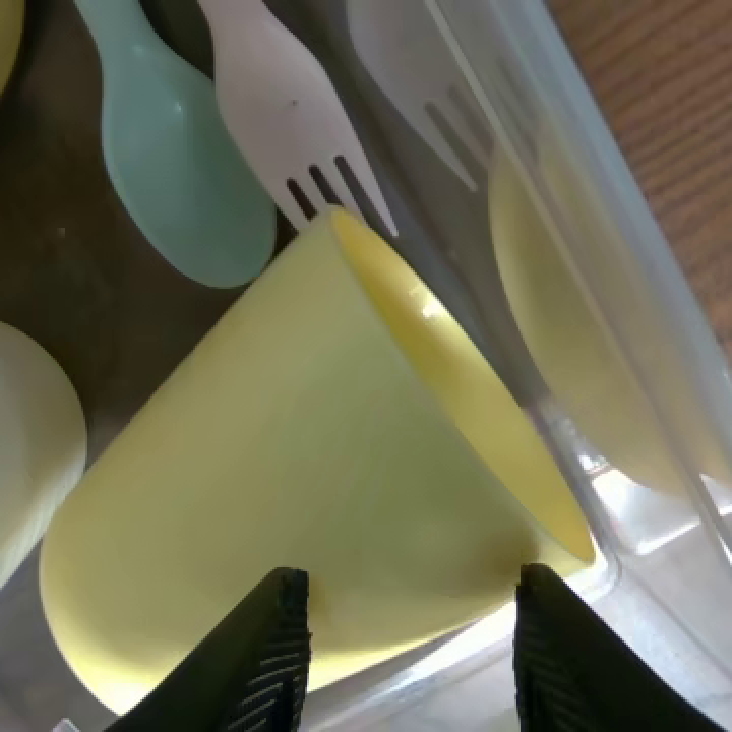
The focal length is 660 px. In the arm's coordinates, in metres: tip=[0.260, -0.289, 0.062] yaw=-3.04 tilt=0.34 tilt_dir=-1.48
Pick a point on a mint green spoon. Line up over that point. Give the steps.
Mint green spoon: pixel (194, 196)
Spot straight below the gripper: (390, 470)
Gap right in the picture ≈ -0.045 m
Gap up in the picture ≈ 0.066 m
Picture right, in the arm's axes = (cos(yaw), sin(yaw)) = (cos(-3.04), sin(-3.04)) = (-0.995, -0.101)
Picture up, in the arm's axes = (-sin(yaw), cos(yaw)) = (0.101, -0.995)
Move = gap right × picture right + gap up × picture up = -0.045 × (-0.995, -0.101) + 0.066 × (0.101, -0.995) = (0.051, -0.061) m
New position = tip + move = (0.260, -0.289) + (0.051, -0.061) = (0.311, -0.350) m
Distance to move = √(0.051² + (-0.061)²) = 0.080 m
Lined up to begin with (within 0.02 m)? 0.080 ≥ 0.02, so no
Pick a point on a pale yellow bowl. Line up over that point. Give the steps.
Pale yellow bowl: pixel (330, 454)
Spot straight below the gripper: (390, 470)
Gap right in the picture ≈ -0.009 m
Gap up in the picture ≈ 0.021 m
Picture right, in the arm's axes = (cos(yaw), sin(yaw)) = (cos(-3.04), sin(-3.04)) = (-0.995, -0.101)
Picture up, in the arm's axes = (-sin(yaw), cos(yaw)) = (0.101, -0.995)
Move = gap right × picture right + gap up × picture up = -0.009 × (-0.995, -0.101) + 0.021 × (0.101, -0.995) = (0.011, -0.020) m
New position = tip + move = (0.260, -0.289) + (0.011, -0.020) = (0.271, -0.309) m
Distance to move = √(0.011² + (-0.020)²) = 0.023 m
Lined up to begin with (within 0.02 m)? 0.023 ≥ 0.02, so no
